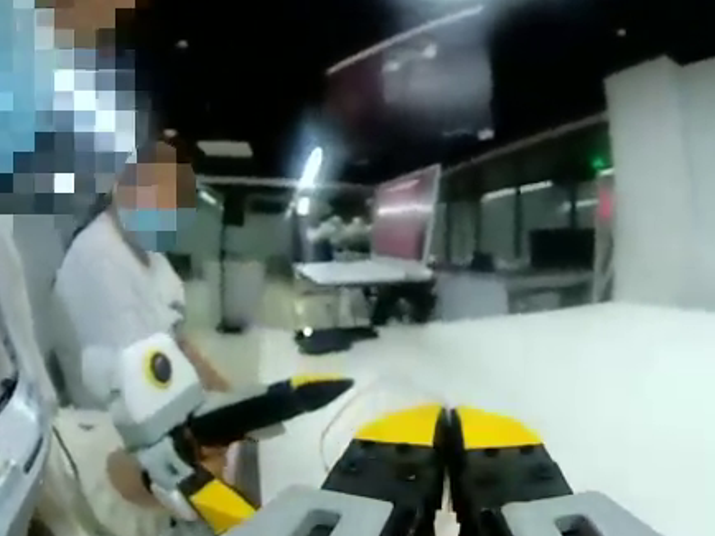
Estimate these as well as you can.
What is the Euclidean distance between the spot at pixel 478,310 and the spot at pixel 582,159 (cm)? Roughly 193 cm
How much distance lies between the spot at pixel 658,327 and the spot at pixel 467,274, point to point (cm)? Roughly 206 cm
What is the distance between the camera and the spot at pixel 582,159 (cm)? Roughly 280 cm
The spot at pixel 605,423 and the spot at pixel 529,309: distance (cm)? Roughly 220 cm
